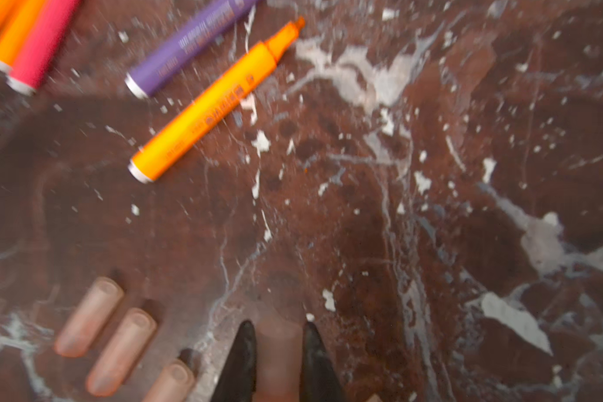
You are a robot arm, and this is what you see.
**Question:** how long is the thing, the orange pen located at (251, 70)
Roughly is fine. Spell it out.
**Answer:** One hundred twenty-three millimetres.

**Question:** what is distance between the orange pen located at (251, 70) and the translucent pinkish pen cap located at (169, 390)
Roughly is fine. Spell it out.
**Answer:** One hundred fifty-two millimetres.

**Question:** Distance of the translucent pinkish-tan cap located at (88, 320) from the lens? Roughly is fine. Spell it out.
**Answer:** One hundred fifty-four millimetres.

**Question:** Set the gripper width for the translucent pinkish-tan cap located at (88, 320): how wide is it? Roughly is fine. Spell it out.
**Answer:** Sixteen millimetres.

**Question:** Do you know how wide the orange pen located at (251, 70) is? Roughly is fine. Spell it out.
**Answer:** Sixteen millimetres.

